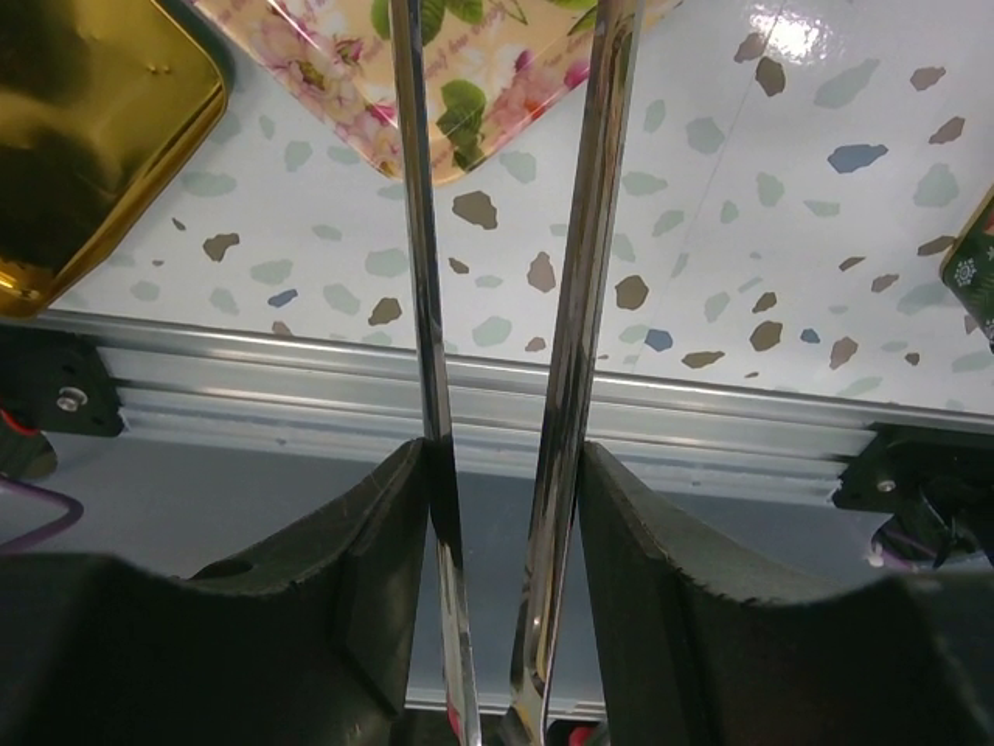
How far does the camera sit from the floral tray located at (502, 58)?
Approx. 19.5 centimeters
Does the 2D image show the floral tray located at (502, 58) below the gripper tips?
No
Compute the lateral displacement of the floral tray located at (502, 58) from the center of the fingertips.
Left: 0.1 centimeters
